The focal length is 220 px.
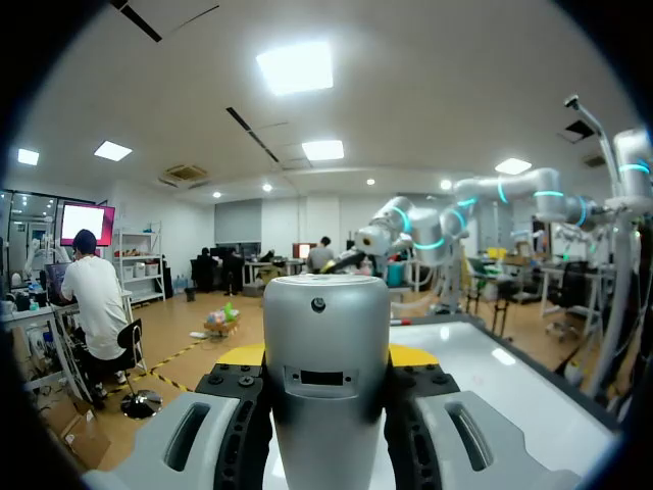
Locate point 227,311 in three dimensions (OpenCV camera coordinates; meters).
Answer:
(-1.324, 0.746, 2.436)

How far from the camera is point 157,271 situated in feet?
11.536

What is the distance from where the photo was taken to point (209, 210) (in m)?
5.387

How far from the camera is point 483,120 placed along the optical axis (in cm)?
183.3

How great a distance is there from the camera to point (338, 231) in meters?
5.036

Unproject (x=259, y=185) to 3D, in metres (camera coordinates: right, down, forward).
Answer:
(-1.586, -1.485, 4.411)

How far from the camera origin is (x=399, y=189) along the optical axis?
15.979ft

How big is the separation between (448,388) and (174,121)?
9.888 ft

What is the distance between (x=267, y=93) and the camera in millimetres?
1682

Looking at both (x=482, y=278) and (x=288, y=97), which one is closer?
(x=288, y=97)

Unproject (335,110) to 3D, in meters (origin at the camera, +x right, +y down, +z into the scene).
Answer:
(0.038, -1.644, 2.115)

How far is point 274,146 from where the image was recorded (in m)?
2.928

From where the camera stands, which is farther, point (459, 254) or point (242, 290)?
point (242, 290)

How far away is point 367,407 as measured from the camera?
0.068 metres

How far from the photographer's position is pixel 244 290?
460.4cm

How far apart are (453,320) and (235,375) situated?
861 mm

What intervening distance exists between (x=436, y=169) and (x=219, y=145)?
3.851 meters

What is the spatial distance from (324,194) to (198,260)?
3.624 m

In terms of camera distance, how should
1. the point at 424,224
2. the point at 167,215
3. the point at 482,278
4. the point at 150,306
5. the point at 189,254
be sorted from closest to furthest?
the point at 424,224, the point at 482,278, the point at 150,306, the point at 167,215, the point at 189,254

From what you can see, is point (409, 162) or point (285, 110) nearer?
point (285, 110)

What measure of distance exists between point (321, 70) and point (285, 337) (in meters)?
2.060

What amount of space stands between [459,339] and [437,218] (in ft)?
1.236

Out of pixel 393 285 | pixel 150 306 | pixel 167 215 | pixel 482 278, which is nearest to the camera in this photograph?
pixel 393 285
